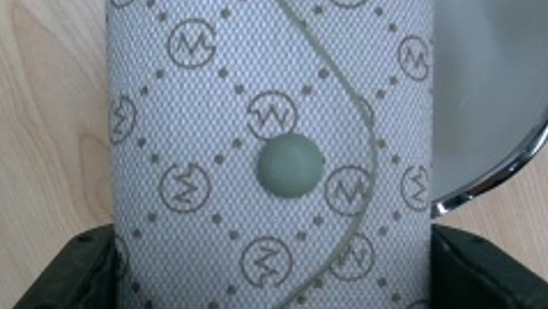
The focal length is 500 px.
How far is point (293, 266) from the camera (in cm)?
8.4
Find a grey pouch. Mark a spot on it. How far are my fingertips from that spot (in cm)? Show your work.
Where the fingertips would meet: at (270, 264), depth ≈ 11.2 cm
Grey pouch: at (268, 181), depth ≈ 8.2 cm
Ahead = object depth − fingertip depth = 8.2 − 11.2 = -3.0 cm
Right of the fingertips ≈ -0.3 cm
Down from the fingertips ≈ -1.6 cm
Straight-line distance = √(ahead² + right² + down²) = √((-3.0)² + (-0.3)² + (-1.6)²) = 3.4 cm
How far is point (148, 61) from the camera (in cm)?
8.2
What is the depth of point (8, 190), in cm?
20.1
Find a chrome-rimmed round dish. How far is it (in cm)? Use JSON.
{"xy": [505, 63], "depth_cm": 13.2}
